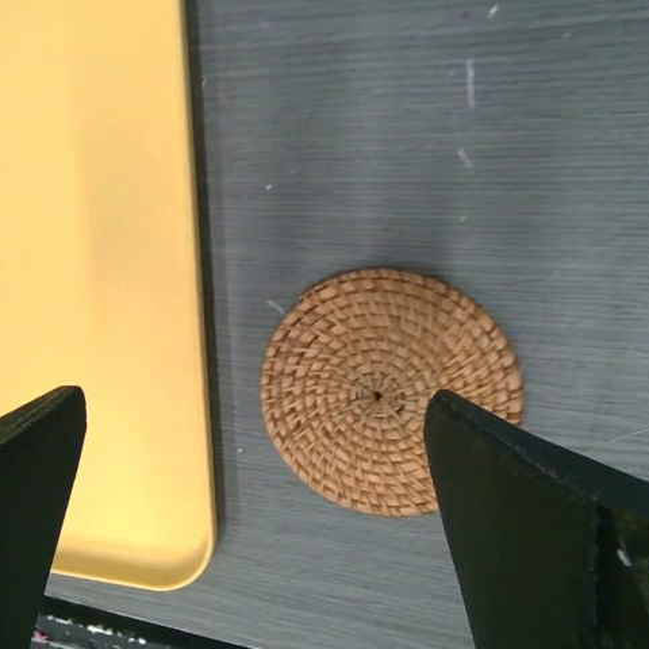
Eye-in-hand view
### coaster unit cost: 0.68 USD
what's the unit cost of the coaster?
0.68 USD

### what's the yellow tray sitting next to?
a round woven coaster

### After a 8.3 centimeters push forward along its pointing axis, is the end effector still shy of the woven coaster at pixel [390, 390]?
No

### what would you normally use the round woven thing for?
It goes under a cup or hot dish to protect the table.

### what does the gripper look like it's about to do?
pick up the woven coaster

